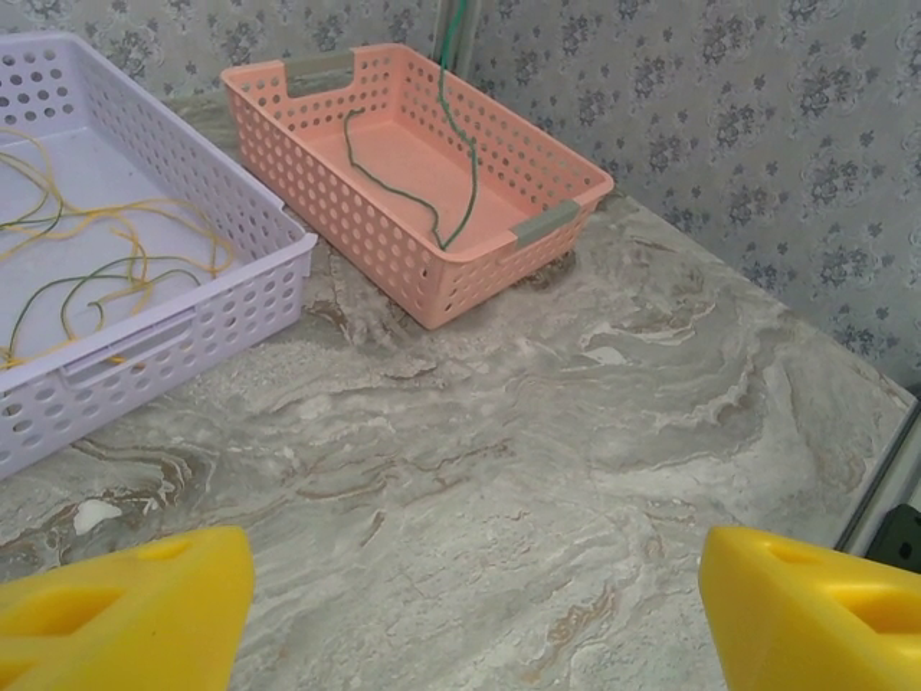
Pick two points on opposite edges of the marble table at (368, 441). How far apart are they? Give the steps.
Actual size: about 59.4 cm
Edge pixels: (82, 441), (891, 441)
Size in the image = 891 - 82 = 809 px
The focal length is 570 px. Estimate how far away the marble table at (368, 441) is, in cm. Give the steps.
Depth = focal length * actual size / size in the image = 570 * 59.4 / 809 = 41.9 cm
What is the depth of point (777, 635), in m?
0.072
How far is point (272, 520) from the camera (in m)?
0.318
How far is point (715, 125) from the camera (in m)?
0.616
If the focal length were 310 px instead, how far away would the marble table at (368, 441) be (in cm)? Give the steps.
Depth = focal length * actual size / size in the image = 310 * 59.4 / 809 = 22.8 cm
